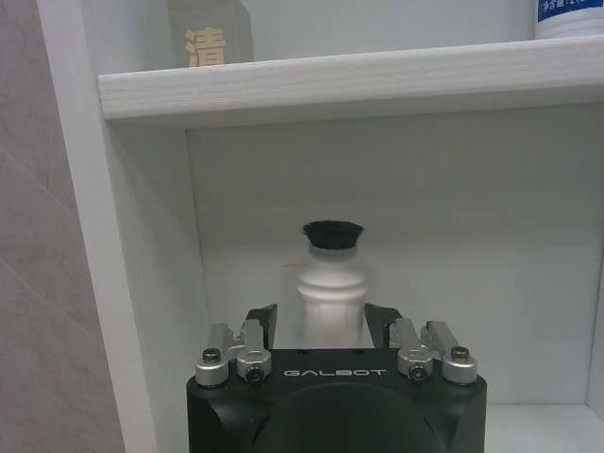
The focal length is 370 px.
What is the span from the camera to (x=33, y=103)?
0.243 m

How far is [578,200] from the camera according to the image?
0.220 meters

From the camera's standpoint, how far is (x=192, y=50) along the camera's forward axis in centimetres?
17.7

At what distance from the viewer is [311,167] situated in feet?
0.743

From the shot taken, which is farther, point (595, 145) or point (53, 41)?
point (595, 145)

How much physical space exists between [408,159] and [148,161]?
5.68 inches

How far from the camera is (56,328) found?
10.92 inches

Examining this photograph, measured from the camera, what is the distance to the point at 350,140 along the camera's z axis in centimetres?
22.2

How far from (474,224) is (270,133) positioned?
5.38 inches

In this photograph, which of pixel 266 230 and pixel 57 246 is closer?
pixel 266 230

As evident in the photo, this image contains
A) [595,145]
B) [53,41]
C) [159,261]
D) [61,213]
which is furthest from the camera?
[61,213]

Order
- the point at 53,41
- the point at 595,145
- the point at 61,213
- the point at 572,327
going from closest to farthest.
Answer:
the point at 53,41 → the point at 595,145 → the point at 572,327 → the point at 61,213

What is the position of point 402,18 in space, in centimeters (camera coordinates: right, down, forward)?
(5.5, -11.7, 20.1)

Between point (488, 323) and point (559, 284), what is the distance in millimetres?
49

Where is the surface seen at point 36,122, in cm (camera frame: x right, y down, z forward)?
(-17.9, -7.3, 24.6)

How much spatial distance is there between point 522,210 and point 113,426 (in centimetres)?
33.8

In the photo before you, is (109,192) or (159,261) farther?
(159,261)

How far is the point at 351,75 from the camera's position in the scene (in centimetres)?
13.8

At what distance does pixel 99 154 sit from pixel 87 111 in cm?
1.6

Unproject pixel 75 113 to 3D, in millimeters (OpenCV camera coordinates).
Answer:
(-88, -45, 141)

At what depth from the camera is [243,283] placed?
246mm

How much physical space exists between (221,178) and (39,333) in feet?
0.633

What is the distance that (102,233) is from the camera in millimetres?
151
